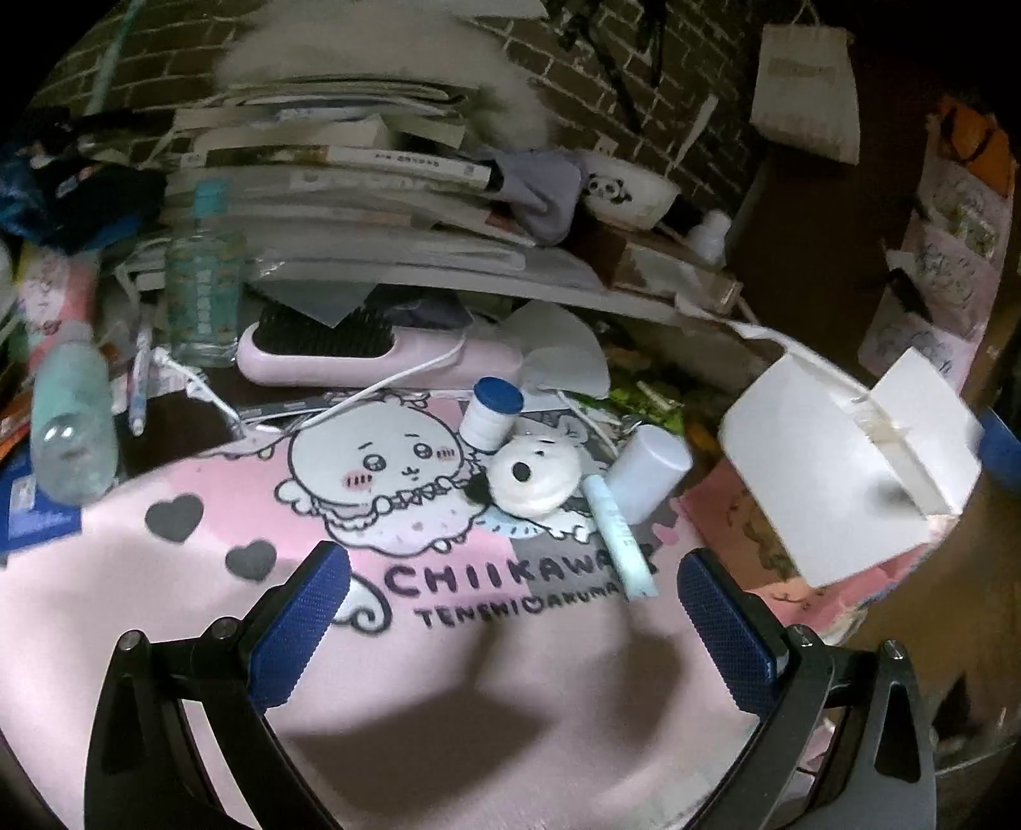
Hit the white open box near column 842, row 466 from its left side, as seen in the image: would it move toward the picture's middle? no
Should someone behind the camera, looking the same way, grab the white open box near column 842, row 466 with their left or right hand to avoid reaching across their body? right
